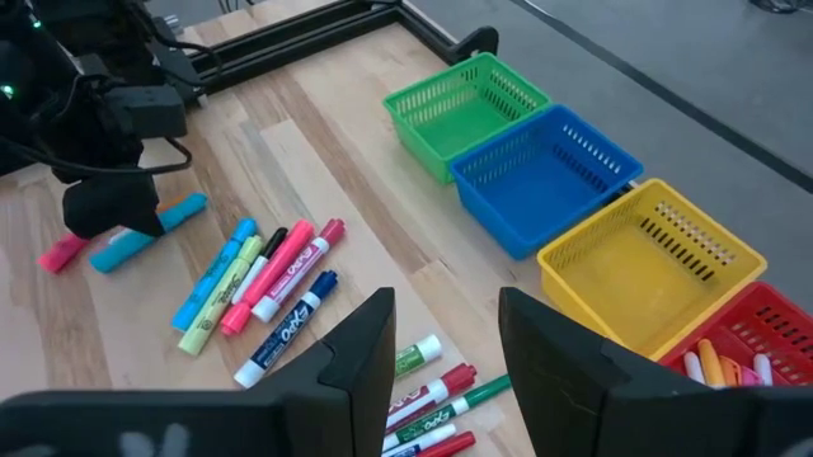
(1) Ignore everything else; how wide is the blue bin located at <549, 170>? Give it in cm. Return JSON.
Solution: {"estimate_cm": 15.2}
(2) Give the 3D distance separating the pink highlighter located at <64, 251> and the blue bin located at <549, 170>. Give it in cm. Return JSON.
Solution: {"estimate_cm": 50.9}
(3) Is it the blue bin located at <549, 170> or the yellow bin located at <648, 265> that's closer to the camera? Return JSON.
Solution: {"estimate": "yellow bin"}
